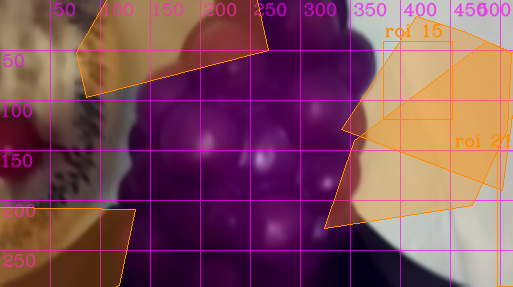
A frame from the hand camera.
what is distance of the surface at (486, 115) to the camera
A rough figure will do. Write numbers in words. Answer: thirty-six centimetres
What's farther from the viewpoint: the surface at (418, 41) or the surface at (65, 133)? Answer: the surface at (418, 41)
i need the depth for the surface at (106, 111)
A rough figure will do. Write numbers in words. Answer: twenty-nine centimetres
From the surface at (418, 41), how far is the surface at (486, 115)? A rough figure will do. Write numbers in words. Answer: ten centimetres
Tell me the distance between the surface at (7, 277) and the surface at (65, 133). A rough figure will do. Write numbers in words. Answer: twelve centimetres
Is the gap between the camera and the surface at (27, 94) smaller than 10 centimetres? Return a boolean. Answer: false
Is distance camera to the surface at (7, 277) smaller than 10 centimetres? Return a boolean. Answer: false
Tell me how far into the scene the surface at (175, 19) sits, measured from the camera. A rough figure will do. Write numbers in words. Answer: thirty-two centimetres
